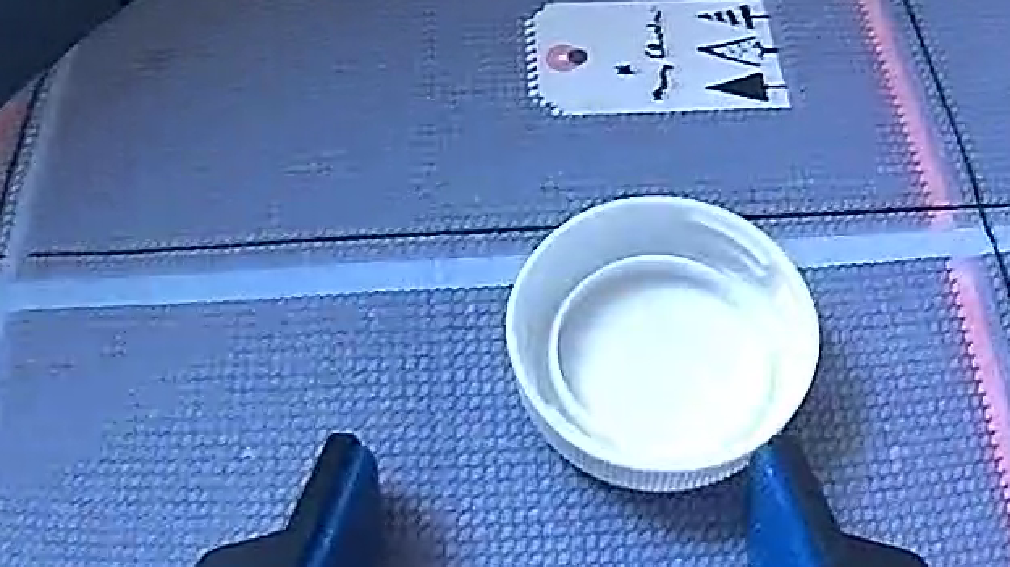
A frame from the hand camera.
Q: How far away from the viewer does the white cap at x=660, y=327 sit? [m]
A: It's roughly 0.140 metres from the lens.
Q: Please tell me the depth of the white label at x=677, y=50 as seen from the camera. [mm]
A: Estimated at 173 millimetres.
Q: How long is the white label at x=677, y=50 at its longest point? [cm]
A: Somewhere around 4.5 centimetres.
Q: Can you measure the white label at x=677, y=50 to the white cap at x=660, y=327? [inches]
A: About 2.2 inches apart.
